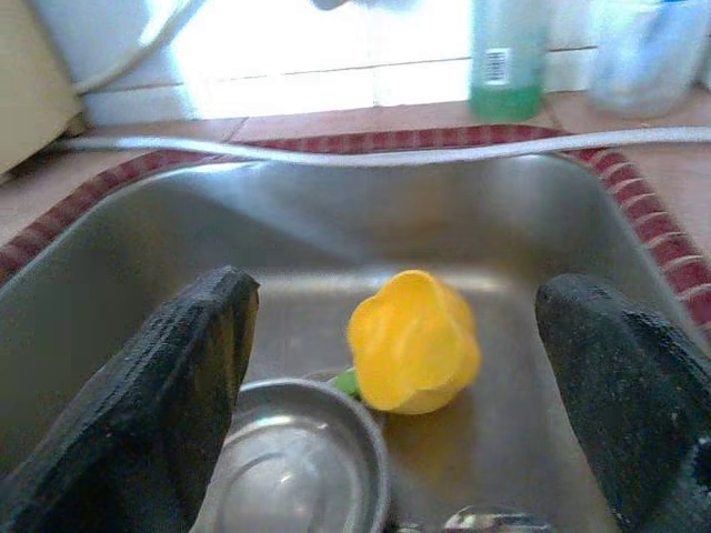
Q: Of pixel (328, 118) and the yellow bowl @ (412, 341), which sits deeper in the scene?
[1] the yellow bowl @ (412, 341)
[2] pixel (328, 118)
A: 2
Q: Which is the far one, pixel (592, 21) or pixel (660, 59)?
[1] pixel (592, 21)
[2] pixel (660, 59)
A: 1
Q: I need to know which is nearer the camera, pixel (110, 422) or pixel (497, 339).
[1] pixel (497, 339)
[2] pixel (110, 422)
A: 2
